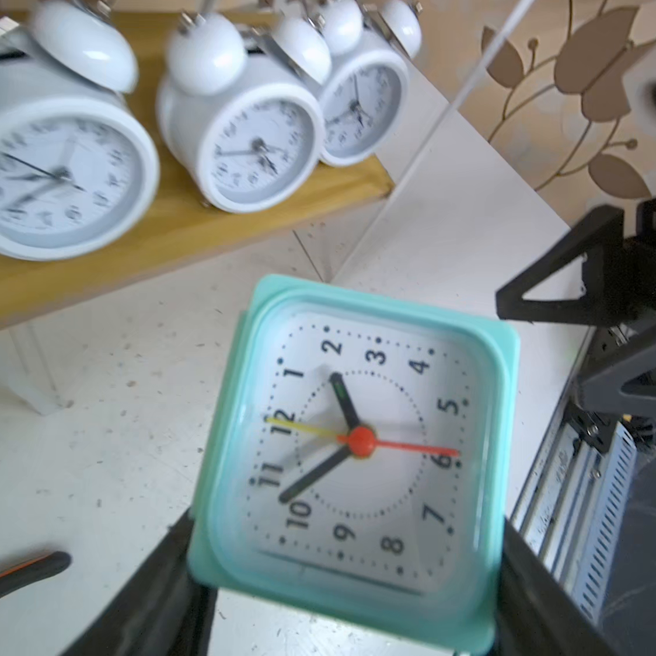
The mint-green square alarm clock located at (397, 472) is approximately 2.3 inches in width.
